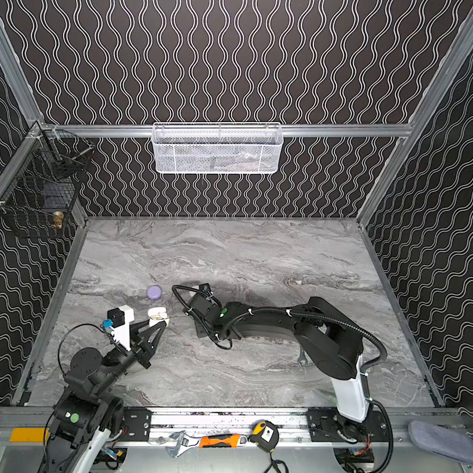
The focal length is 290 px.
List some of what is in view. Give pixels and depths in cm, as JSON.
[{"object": "purple earbud charging case", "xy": [154, 292], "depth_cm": 100.4}, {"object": "grey cloth pad", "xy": [447, 443], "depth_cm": 71.3}, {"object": "white wire mesh basket", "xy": [198, 148], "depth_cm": 103.8}, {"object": "yellow black tape measure", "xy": [265, 434], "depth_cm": 72.1}, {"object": "black wire basket", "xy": [37, 197], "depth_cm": 95.8}, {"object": "brass fitting in basket", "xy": [58, 216], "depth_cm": 83.1}]
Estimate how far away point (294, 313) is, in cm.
55.8
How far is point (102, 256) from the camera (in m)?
1.11
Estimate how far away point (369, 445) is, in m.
0.74
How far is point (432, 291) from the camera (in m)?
0.87
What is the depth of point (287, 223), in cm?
121.7
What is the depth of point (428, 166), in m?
0.89
